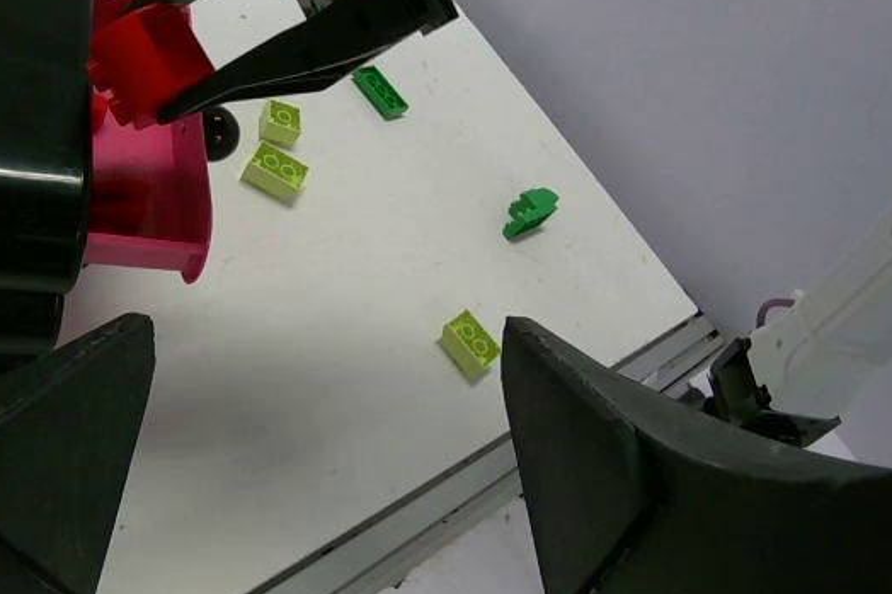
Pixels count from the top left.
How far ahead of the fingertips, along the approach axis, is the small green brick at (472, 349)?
0.205 m
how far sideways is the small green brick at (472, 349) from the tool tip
0.105 m to the right
